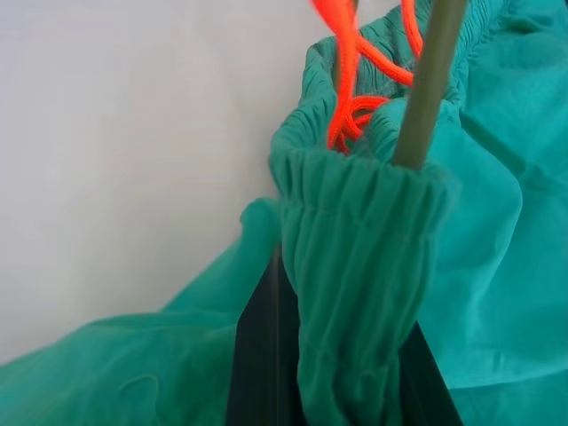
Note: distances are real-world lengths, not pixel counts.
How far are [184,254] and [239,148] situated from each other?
0.061m

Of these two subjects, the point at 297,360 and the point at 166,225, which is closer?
the point at 297,360

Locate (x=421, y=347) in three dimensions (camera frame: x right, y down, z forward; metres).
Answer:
(0.024, 0.024, 0.061)

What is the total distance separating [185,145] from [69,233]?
7.2 cm

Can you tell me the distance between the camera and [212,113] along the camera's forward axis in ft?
0.625

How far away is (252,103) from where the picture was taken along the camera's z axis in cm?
19.1

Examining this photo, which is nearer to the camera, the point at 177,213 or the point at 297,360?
the point at 297,360

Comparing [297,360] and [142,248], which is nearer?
[297,360]

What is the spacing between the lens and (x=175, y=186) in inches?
6.89

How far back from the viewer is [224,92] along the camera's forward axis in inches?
7.68

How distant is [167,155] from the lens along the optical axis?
7.18 inches

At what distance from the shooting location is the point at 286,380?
0.059 metres

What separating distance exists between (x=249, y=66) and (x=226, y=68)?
14mm

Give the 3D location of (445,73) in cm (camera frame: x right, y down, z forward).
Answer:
(2.9, -2.5, 6.2)

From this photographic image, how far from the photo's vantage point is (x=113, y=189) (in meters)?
0.177

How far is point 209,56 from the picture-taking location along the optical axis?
0.205 meters

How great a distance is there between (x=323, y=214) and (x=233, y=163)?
12.8cm
